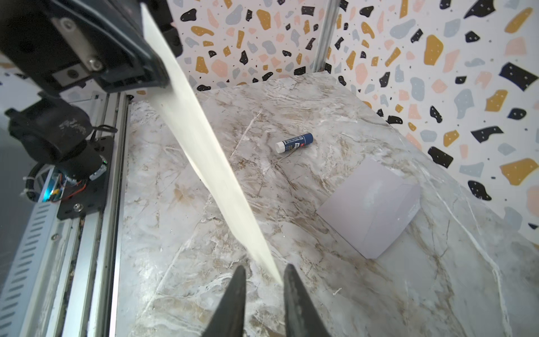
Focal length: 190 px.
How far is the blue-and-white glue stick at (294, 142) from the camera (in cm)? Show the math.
True size ≈ 10.2 cm
Edge pixels: (275, 149), (312, 136)
Size in pixels = sqrt((312 - 275)^2 + (149 - 136)^2) = 39 px
Depth = focal length * true size / size in pixels = 190 * 10.2 / 39 = 49.7 cm
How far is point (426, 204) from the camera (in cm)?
39.9
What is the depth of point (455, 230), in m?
0.366
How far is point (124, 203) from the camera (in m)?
0.365
